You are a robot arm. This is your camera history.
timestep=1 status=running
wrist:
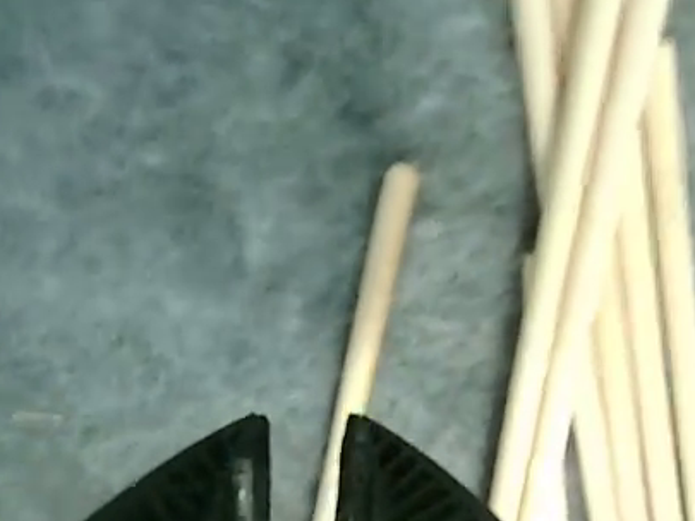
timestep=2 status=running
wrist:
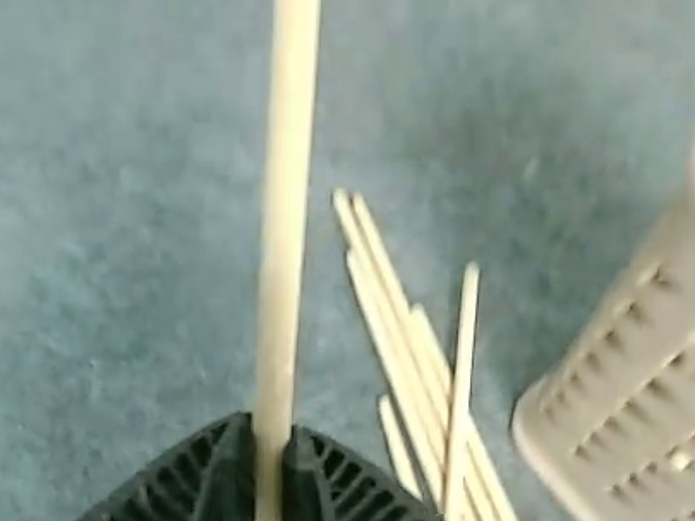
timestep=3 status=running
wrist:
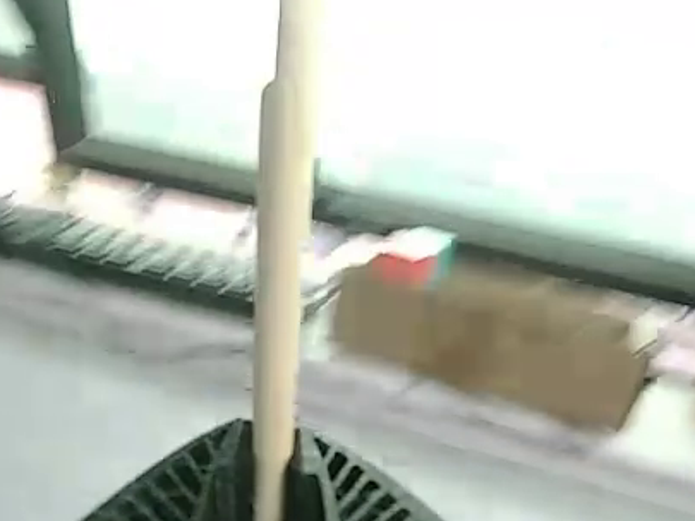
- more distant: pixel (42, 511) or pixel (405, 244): pixel (42, 511)
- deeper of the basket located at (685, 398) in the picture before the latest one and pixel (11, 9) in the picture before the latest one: pixel (11, 9) in the picture before the latest one
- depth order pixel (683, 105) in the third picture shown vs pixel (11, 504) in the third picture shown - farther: pixel (683, 105) in the third picture shown
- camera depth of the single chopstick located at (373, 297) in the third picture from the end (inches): 5.3
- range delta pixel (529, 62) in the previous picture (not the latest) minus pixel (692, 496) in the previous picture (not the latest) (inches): 6.1
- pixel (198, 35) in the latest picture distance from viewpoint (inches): 33.1
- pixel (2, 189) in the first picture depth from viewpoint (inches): 5.1
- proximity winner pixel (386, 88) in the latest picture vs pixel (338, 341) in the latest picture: pixel (338, 341) in the latest picture
